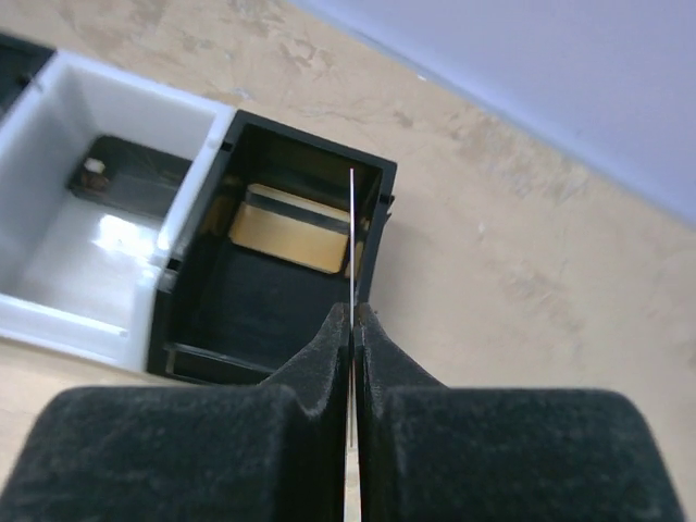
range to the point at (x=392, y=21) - 46.2 cm
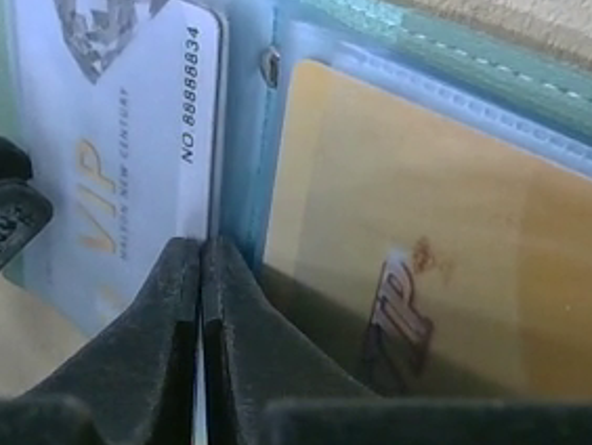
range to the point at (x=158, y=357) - 9.0 cm
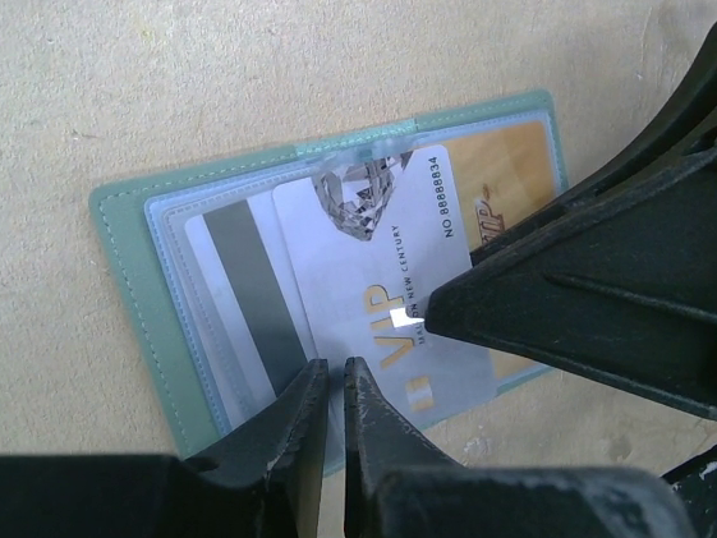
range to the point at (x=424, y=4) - 16.9 cm
